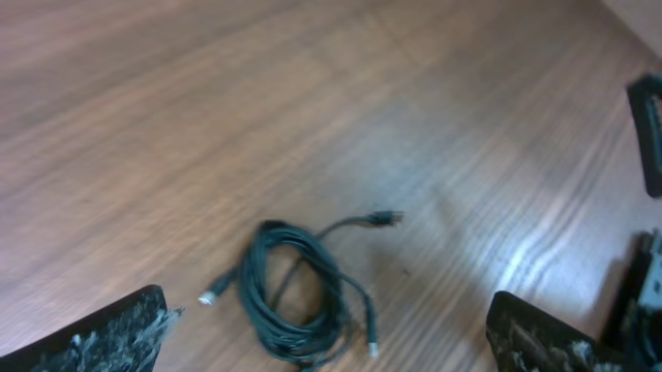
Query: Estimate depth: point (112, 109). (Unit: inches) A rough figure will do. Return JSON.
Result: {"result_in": 11}
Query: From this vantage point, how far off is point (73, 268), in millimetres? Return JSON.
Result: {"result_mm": 238}
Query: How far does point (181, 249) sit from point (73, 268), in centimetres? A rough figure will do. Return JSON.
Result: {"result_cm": 7}
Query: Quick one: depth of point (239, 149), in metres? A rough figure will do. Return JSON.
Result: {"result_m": 0.31}
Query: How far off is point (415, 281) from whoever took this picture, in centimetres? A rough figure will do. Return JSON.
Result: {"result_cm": 31}
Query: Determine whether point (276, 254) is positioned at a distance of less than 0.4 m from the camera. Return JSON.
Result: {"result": true}
